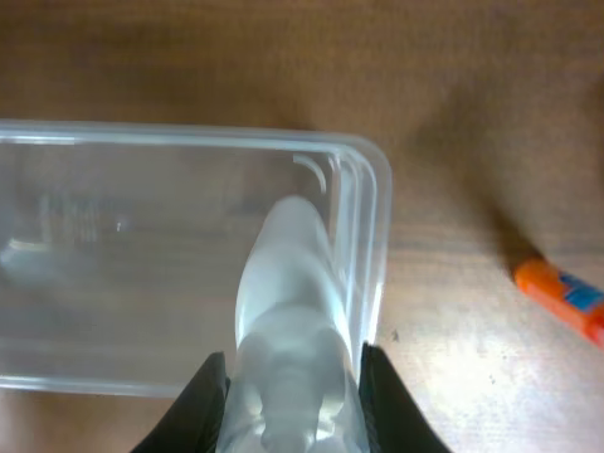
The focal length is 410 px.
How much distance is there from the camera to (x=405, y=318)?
31.1 centimetres

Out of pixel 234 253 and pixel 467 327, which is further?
pixel 467 327

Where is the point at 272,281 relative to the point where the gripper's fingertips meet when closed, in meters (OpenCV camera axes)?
(0.000, -0.021, 0.009)

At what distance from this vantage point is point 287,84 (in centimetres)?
26.5

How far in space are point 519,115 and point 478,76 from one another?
0.124 ft

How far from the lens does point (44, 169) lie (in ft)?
0.89

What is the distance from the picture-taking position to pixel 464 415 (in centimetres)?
33.5

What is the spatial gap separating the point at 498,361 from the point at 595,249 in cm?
10.6

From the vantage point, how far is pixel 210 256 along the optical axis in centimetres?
29.1

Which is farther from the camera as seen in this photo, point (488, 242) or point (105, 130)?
point (488, 242)

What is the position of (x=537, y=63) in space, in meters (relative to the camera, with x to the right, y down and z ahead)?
(0.150, -0.104, 0.270)

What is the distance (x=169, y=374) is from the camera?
1.030 ft

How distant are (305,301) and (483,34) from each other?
0.24m

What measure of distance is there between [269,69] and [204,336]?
0.20m

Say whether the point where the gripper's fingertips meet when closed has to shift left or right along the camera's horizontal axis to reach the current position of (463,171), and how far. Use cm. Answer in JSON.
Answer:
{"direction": "right", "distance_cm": 11.6}

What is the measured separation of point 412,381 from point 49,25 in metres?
0.36

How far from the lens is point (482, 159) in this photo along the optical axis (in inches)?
11.16

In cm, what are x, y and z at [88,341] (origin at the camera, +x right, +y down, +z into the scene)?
(-16.6, 8.9, 30.4)

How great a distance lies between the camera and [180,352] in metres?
0.31

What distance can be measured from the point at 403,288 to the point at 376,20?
183 millimetres

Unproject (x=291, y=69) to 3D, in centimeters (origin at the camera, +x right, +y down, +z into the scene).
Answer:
(-0.7, -10.1, 26.3)

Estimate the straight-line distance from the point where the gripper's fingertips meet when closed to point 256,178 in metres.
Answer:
0.20

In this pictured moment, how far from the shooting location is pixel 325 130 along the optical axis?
0.27m

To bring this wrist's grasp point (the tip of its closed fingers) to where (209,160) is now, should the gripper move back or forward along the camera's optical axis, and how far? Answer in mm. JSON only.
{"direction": "forward", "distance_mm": 180}
